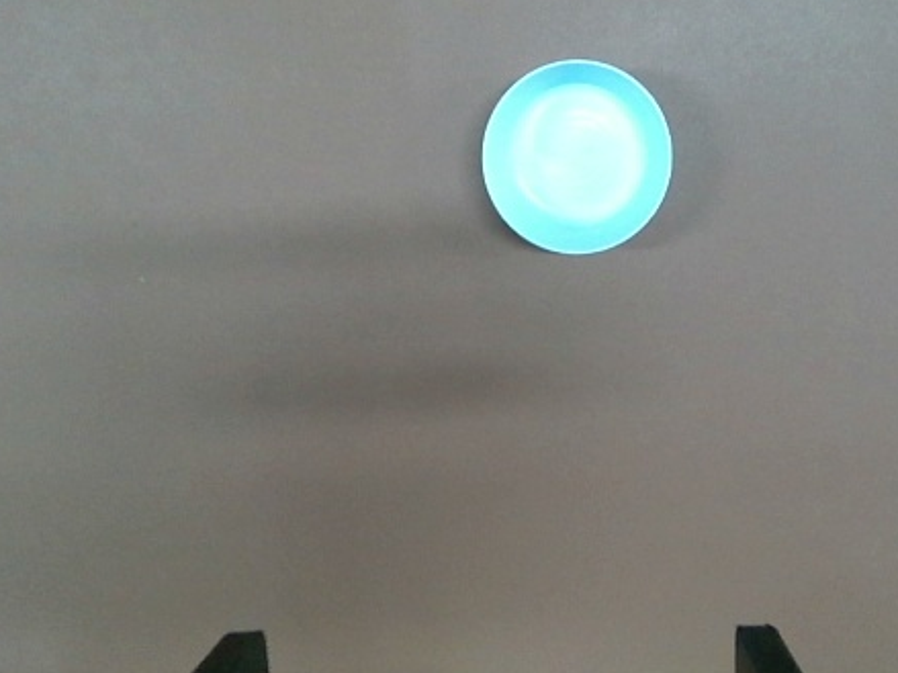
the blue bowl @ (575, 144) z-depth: 52.4 centimeters
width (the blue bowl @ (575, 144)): 12.2 centimeters
